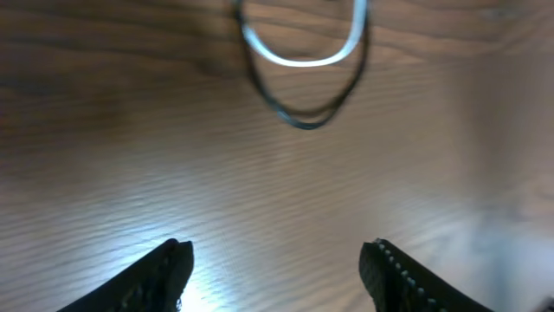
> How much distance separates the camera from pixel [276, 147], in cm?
18.8 centimeters
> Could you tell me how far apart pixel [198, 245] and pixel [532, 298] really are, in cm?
52.4 centimeters
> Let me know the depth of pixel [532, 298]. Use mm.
420 millimeters
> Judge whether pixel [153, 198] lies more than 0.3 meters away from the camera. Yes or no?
No
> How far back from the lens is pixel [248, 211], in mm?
181 millimeters
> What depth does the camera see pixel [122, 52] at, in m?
0.141 meters
